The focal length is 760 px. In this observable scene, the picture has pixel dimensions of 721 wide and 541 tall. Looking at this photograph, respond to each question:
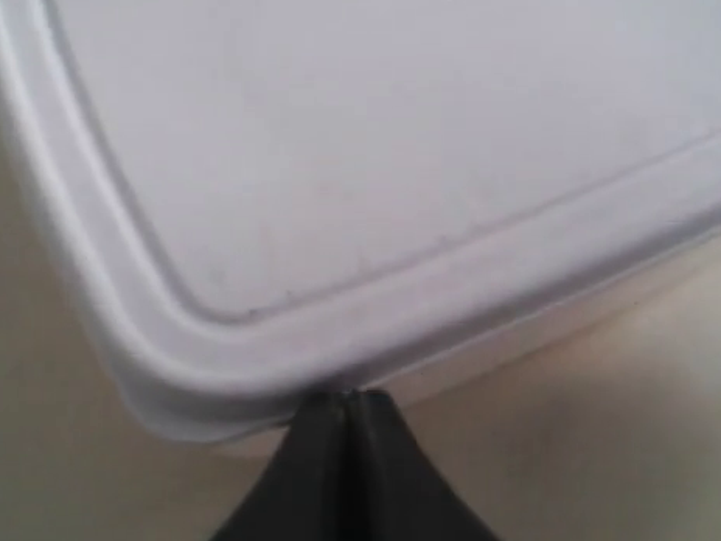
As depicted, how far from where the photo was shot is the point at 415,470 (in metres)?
0.092

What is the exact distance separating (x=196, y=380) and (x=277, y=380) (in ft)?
0.040

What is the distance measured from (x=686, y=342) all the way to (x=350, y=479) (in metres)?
0.131

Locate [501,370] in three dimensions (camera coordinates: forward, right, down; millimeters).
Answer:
(191, 35, 25)

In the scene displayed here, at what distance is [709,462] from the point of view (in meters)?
0.185

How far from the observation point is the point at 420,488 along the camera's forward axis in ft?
0.288

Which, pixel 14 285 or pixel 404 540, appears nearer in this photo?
pixel 404 540

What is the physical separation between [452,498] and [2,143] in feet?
0.568

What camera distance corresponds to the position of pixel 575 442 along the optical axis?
7.28 inches

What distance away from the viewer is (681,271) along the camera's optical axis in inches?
8.17

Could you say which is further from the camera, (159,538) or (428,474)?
(159,538)

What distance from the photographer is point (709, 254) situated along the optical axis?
0.211 meters

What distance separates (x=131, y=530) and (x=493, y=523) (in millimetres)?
80

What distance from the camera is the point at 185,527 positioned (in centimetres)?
16.9

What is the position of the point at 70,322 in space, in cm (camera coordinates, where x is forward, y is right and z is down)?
(18.7, -7.1, 1.3)

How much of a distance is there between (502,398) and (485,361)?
0.010m

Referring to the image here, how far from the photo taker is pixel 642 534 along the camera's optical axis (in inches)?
6.96

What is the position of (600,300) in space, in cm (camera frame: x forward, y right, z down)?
(19.9, 6.1, 0.8)

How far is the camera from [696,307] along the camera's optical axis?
8.01 inches

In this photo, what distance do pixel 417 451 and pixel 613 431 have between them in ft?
0.346

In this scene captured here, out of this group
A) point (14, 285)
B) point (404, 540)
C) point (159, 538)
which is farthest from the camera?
point (14, 285)

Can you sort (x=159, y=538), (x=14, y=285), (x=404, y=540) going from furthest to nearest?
(x=14, y=285) > (x=159, y=538) > (x=404, y=540)
